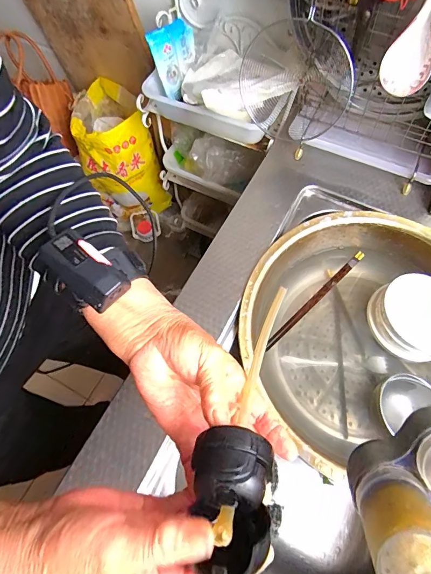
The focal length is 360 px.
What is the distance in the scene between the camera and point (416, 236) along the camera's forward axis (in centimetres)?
57.0

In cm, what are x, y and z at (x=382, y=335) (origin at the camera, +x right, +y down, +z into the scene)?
(26.2, 7.4, 56.1)

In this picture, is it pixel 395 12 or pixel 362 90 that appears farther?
pixel 362 90

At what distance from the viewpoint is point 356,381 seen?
0.578m

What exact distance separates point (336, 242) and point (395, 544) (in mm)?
446

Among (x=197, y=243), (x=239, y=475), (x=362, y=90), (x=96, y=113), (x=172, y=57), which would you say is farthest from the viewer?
(x=197, y=243)

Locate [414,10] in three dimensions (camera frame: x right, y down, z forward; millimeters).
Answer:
(249, -346, 402)

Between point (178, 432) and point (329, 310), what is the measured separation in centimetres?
39.1

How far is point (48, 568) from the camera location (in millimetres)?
237

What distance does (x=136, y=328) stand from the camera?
32.4 cm

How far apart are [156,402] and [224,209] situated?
85.0cm

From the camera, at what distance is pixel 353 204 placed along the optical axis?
596 millimetres

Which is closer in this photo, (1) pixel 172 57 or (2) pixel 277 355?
(2) pixel 277 355

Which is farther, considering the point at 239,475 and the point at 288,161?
the point at 288,161

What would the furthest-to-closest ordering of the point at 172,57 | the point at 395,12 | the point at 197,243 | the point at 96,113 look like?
1. the point at 197,243
2. the point at 96,113
3. the point at 172,57
4. the point at 395,12

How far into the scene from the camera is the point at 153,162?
1.003 m

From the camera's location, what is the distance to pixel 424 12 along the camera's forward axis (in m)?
0.402

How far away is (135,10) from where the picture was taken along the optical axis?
722mm

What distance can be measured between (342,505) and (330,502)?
1.8 cm

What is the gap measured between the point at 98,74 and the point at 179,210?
0.434 metres

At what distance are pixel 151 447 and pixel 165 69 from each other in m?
0.653

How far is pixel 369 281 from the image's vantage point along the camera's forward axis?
2.055ft

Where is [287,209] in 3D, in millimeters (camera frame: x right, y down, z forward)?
(122, -133, 598)
